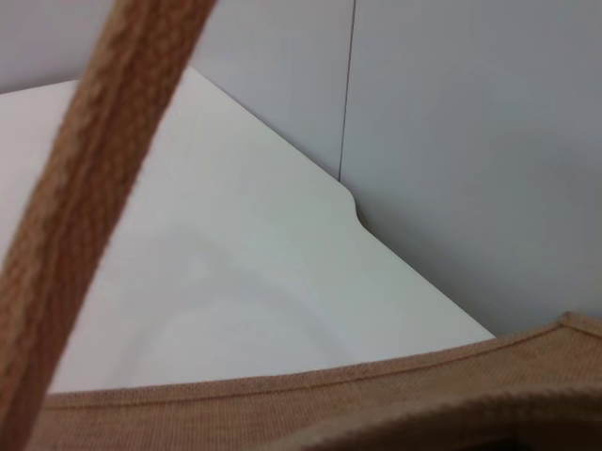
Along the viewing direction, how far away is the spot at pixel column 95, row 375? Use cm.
From where the picture was taken, the spot at pixel column 95, row 375 is about 34.1 centimetres away.
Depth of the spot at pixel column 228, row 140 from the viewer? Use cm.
The spot at pixel column 228, row 140 appears at a camera distance of 58.6 centimetres.
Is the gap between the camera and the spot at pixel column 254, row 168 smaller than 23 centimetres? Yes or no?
no
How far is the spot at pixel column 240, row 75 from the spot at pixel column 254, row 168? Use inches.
Between the spot at pixel column 240, row 75 and the spot at pixel column 254, row 168, the distance is 6.4 inches.
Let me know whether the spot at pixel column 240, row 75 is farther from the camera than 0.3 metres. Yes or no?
yes
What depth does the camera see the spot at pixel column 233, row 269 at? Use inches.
The estimated depth of the spot at pixel column 233, row 269 from the camera is 16.6 inches.
